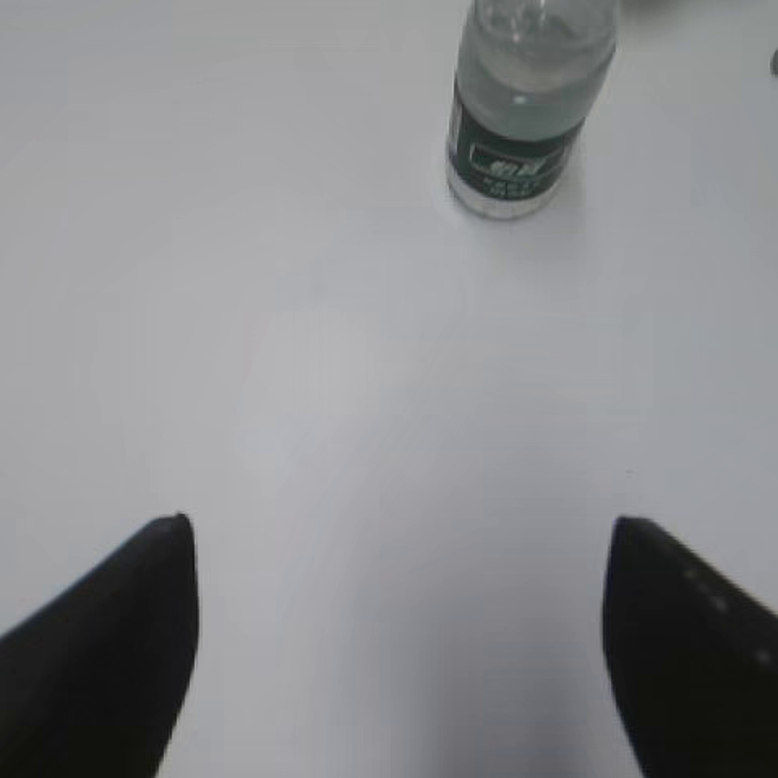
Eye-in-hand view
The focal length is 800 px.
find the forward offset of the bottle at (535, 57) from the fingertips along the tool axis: Estimated 22 centimetres.
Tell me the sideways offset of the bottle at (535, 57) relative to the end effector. Looks like 5 centimetres to the right.
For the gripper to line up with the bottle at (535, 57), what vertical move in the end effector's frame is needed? Should be 7 centimetres up.
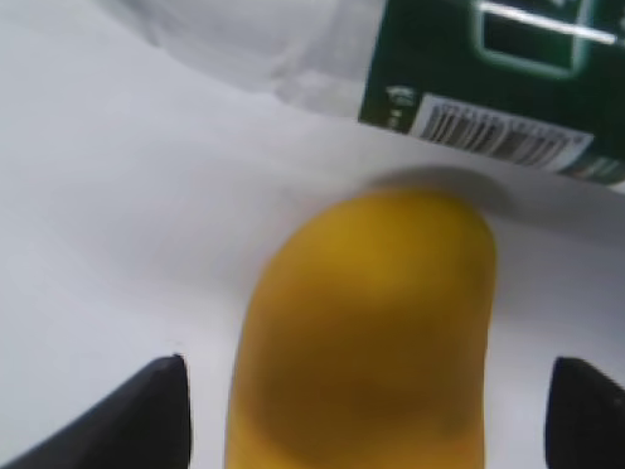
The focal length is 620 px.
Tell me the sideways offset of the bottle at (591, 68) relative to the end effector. Looks like 4 centimetres to the right.
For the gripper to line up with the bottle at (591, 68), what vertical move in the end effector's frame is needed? Should be 6 centimetres up.
